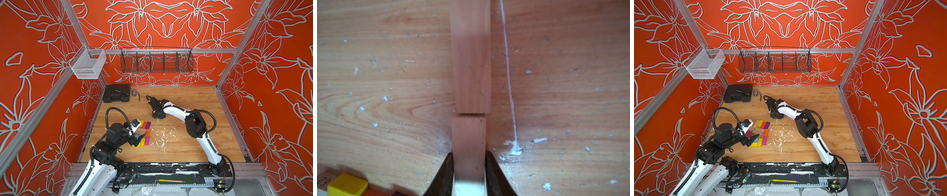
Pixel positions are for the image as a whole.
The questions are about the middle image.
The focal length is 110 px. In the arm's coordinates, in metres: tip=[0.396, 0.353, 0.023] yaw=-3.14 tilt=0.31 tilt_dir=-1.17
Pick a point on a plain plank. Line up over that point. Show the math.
Plain plank: at (468, 135)
Going straight down, the gripper lands at: (470, 158)
Error right in the image ≈ -0.001 m
Error up in the image ≈ 0.025 m
Image right, in the arm's axes = (cos(yaw), sin(yaw)) = (cos(-3.14), sin(-3.14)) = (-1.000, -0.002)
Image up, in the arm's axes = (-sin(yaw), cos(yaw)) = (0.002, -1.000)
Move = error right * image right + error up * image up = -0.001 * (-1.000, -0.002) + 0.025 * (0.002, -1.000) = (0.001, -0.025) m
New position = tip + move = (0.396, 0.353) + (0.001, -0.025) = (0.397, 0.328) m
Distance to move = sqrt(0.001^2 + (-0.025)^2) = 0.025 m
Already lined up (within 0.02 m)? 0.025 >= 0.02, so no
